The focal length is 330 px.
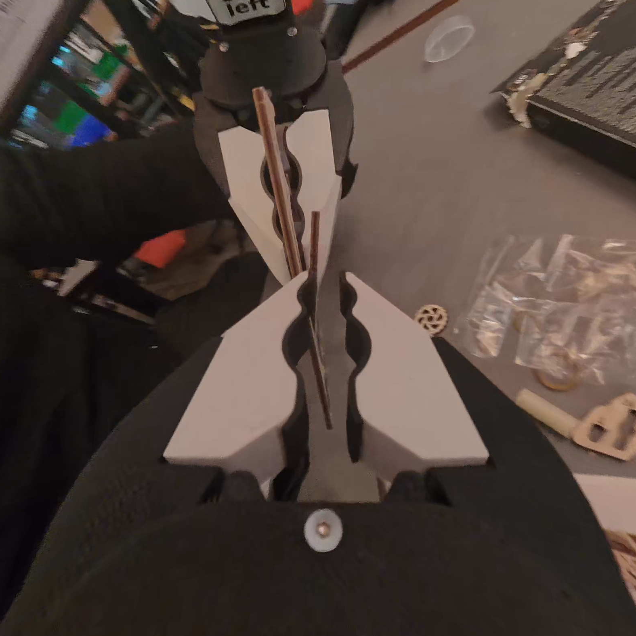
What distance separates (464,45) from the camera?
0.30m

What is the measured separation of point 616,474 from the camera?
0.454ft

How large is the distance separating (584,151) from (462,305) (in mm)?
119

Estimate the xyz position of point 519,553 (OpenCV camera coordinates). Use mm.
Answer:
(30, 34, 48)

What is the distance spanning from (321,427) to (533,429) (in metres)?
0.19

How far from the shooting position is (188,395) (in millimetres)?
78

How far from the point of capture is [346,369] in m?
0.25

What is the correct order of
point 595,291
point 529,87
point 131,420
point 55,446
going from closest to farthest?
1. point 131,420
2. point 595,291
3. point 529,87
4. point 55,446

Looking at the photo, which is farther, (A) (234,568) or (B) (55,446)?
(B) (55,446)

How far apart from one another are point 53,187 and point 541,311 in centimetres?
45.2

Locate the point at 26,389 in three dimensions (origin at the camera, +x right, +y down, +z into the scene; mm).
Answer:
(-212, 52, 248)

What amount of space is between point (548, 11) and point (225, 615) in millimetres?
413

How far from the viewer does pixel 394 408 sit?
0.242 feet

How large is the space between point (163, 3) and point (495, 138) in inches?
58.30

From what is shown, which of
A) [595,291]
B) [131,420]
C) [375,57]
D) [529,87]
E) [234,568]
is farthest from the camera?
[375,57]

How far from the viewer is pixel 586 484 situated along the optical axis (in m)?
0.13

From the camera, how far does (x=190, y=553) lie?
4.9 cm

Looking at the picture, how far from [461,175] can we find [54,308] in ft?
1.22

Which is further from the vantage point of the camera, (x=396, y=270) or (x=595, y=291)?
(x=396, y=270)

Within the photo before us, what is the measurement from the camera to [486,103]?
257mm

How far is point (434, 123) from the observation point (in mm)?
287

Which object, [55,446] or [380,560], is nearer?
[380,560]

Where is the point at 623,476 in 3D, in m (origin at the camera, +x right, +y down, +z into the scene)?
(0.130, 0.067, 0.137)
